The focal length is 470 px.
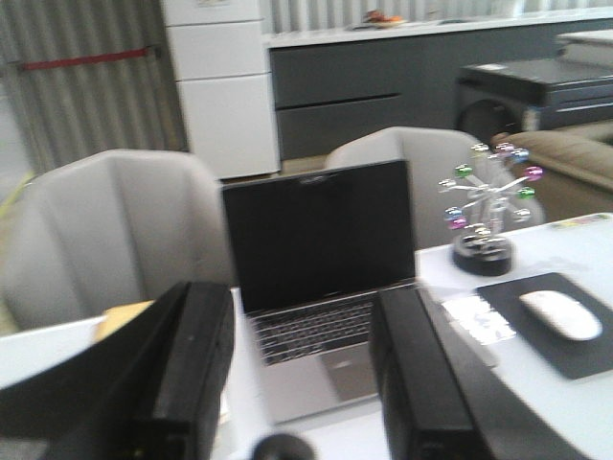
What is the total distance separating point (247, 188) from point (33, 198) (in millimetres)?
522

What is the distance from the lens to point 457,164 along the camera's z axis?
1059mm

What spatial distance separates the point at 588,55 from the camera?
2228 millimetres

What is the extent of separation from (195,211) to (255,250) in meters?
0.353

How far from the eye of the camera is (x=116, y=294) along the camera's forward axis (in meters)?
1.015

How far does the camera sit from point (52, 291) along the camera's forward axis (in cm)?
91.2

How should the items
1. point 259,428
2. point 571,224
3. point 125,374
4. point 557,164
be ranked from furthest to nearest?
point 557,164 → point 571,224 → point 259,428 → point 125,374

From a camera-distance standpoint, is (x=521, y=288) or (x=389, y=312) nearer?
(x=389, y=312)

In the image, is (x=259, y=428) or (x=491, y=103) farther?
(x=491, y=103)

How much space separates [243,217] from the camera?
26.93 inches

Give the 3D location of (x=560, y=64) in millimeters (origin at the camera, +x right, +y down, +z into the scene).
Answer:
(1174, -667, 2195)

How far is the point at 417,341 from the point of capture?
9.1cm

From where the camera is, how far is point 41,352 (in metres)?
0.685

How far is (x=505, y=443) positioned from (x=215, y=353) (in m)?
0.053

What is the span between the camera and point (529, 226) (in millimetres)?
990

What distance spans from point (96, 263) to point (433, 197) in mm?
741

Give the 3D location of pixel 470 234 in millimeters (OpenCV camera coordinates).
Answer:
(291, 46, 839)

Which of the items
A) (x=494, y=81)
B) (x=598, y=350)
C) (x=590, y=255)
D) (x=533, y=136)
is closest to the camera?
(x=598, y=350)

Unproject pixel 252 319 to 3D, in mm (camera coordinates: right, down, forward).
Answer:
(-84, 168, 715)

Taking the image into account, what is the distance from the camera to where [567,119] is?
74.06 inches

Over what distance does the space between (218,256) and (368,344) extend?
0.455 m

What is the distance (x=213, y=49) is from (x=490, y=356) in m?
2.837
